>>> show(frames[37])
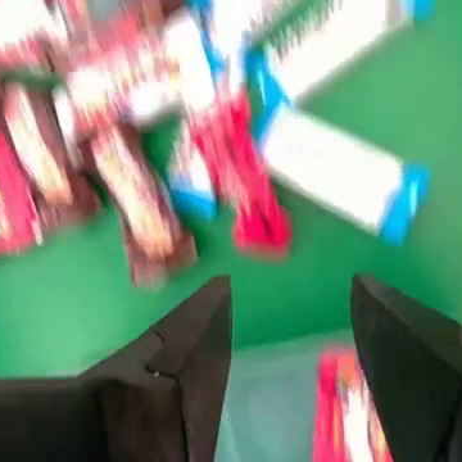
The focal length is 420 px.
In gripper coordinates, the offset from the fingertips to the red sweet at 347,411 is 3.6 centimetres to the right, 9.7 centimetres down and 6.2 centimetres forward.
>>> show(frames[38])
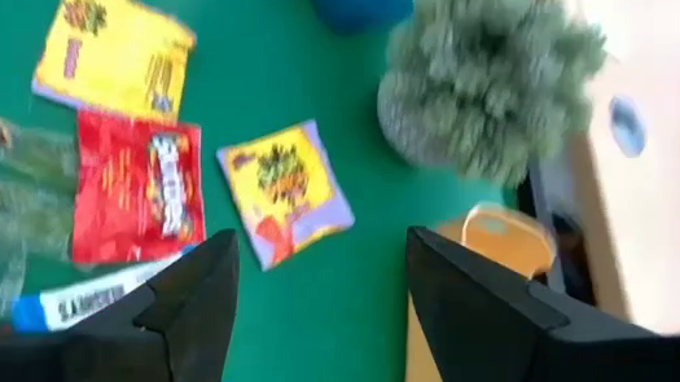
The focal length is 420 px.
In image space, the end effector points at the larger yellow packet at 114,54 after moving up.
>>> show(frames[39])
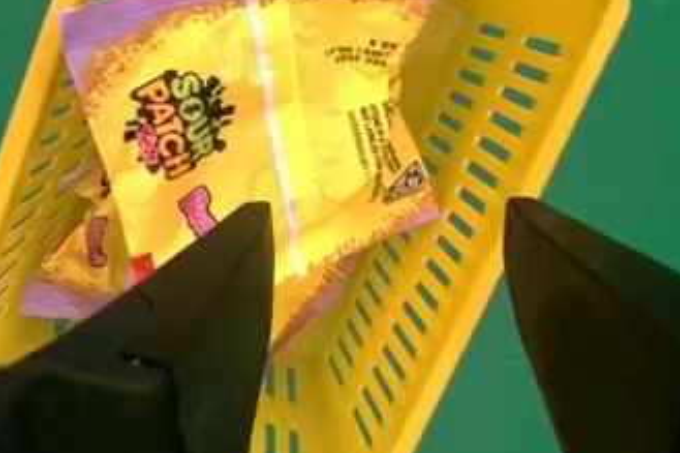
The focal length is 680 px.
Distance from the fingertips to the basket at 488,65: 9.2 centimetres.
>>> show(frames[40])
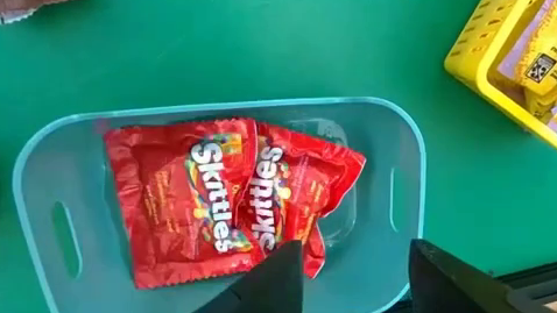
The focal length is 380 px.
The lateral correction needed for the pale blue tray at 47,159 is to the left.
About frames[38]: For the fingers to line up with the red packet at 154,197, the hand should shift 8.0 centimetres to the left.
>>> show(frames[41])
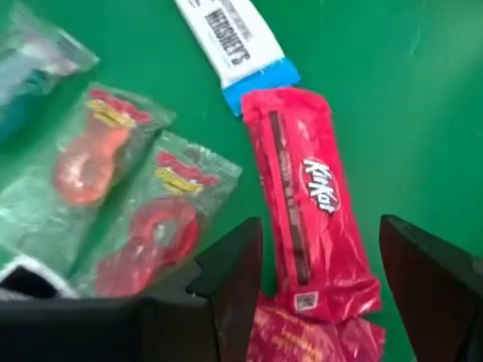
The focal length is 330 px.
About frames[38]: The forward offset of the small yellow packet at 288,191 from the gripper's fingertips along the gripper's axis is 16.6 centimetres.
